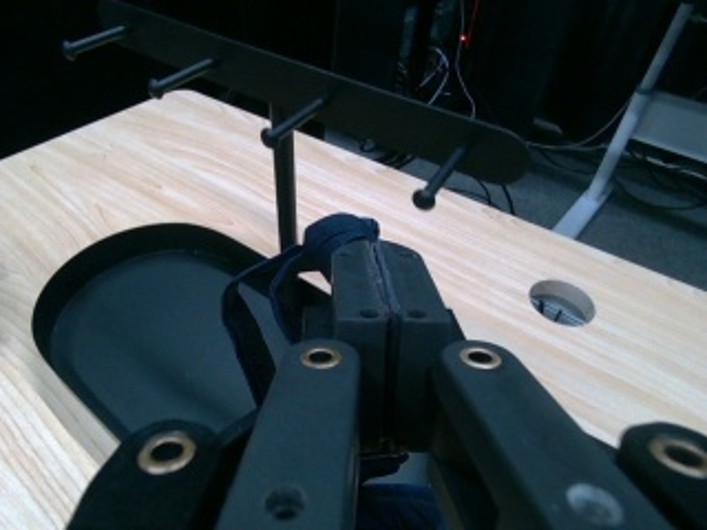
If I'm looking through this camera, how far away is the point at 666,80? [millimetres] A rough figure will do. Answer in a sentence.

From the lens, the point at 666,80 is about 1597 mm away.

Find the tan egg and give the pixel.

No tan egg in view, so I can't say.

Hey, which is nearer the camera, the point at 632,221 or the point at 91,433? Answer in a sentence.

Measured from the camera, the closer of the point at 632,221 and the point at 91,433 is the point at 91,433.

